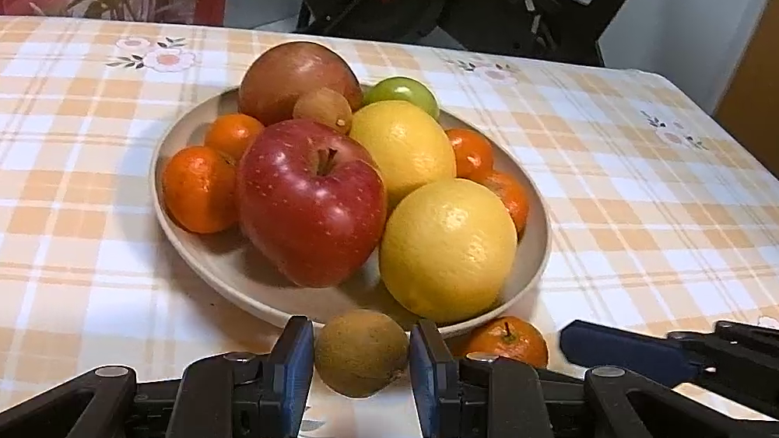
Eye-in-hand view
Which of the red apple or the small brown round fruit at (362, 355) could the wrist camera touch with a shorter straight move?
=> the small brown round fruit
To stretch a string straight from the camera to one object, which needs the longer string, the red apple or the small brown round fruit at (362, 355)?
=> the red apple
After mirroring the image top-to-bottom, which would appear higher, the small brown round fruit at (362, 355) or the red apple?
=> the small brown round fruit
